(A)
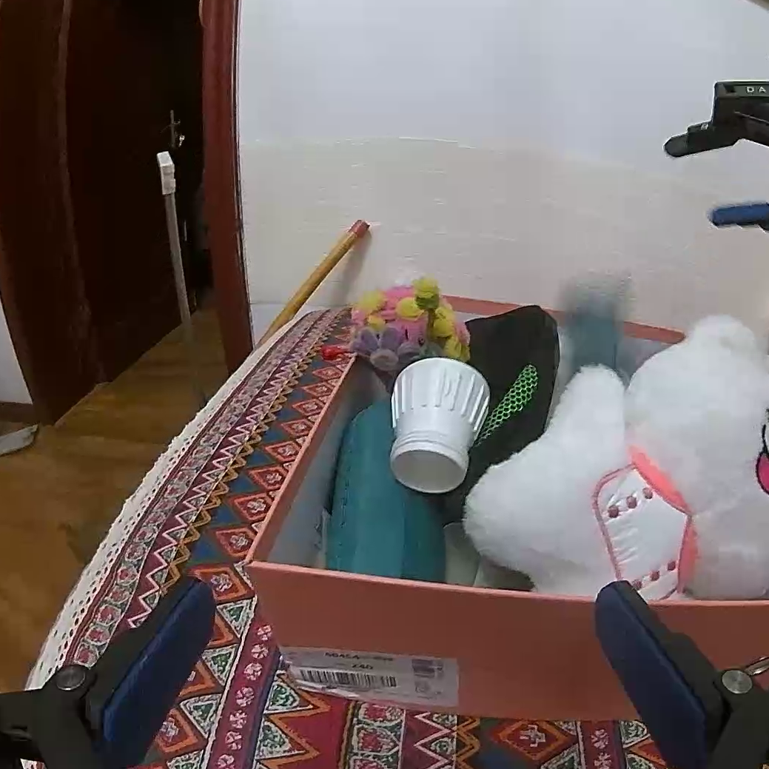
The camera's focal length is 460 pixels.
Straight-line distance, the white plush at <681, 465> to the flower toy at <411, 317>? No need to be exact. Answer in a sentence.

It comes to 0.17 meters.

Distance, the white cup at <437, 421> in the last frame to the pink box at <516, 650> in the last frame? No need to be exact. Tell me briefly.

approx 0.12 meters

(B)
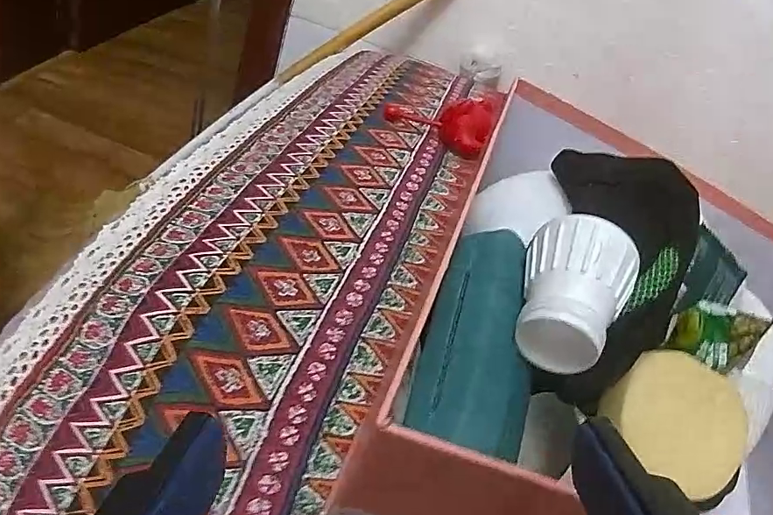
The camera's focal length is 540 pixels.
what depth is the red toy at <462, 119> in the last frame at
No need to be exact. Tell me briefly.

Roughly 0.50 meters.

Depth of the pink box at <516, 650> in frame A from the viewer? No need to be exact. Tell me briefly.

0.17 meters from the camera.

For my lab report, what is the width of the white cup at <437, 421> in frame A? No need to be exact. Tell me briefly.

The white cup at <437, 421> in frame A: about 0.05 meters.

